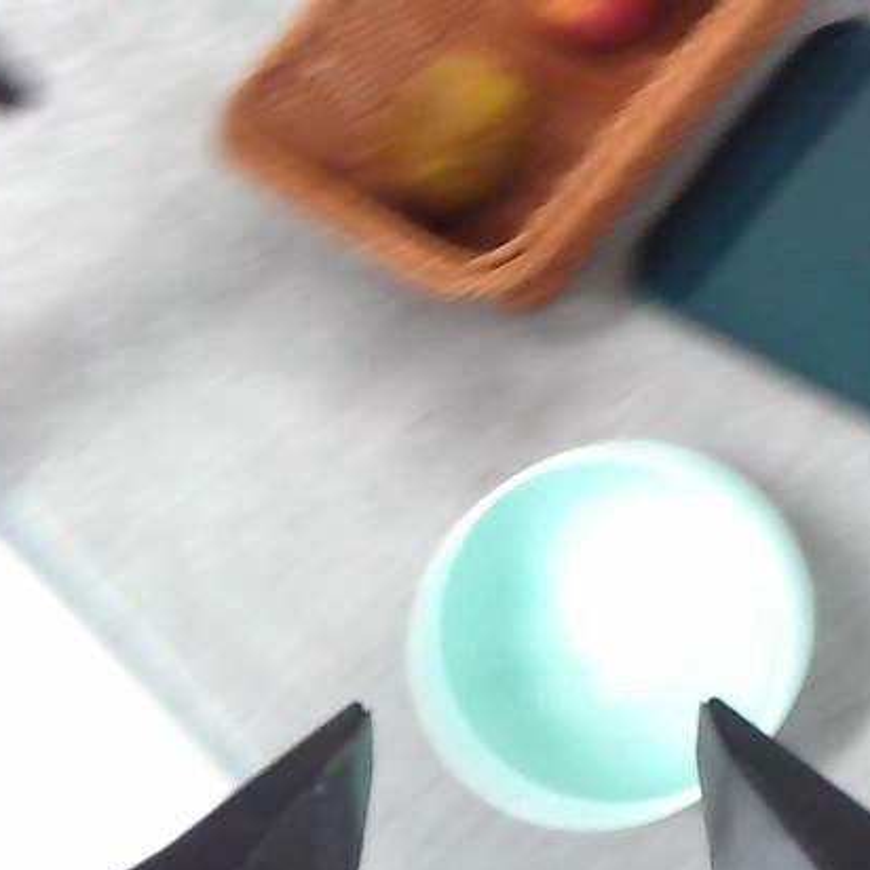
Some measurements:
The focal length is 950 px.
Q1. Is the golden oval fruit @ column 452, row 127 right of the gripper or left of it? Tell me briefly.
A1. That's left.

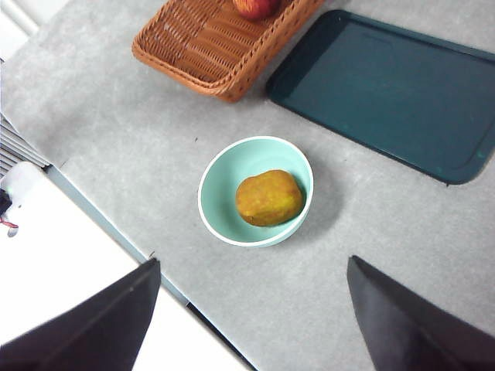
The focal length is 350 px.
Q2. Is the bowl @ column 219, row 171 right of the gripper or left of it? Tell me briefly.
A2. That's left.

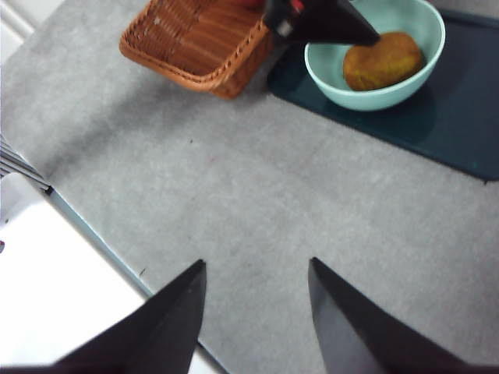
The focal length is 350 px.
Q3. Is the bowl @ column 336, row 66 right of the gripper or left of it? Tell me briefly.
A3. That's right.

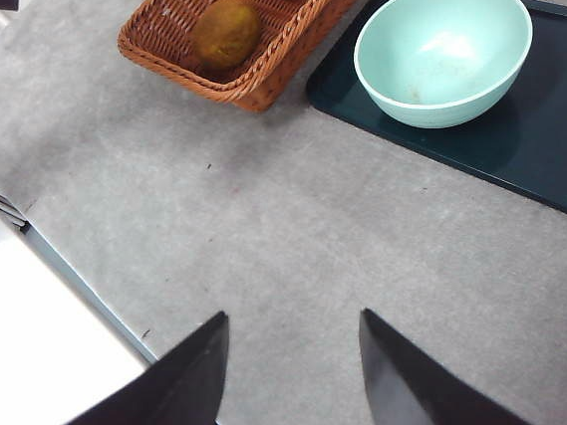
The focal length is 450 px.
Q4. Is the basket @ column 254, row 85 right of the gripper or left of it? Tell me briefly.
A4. That's left.

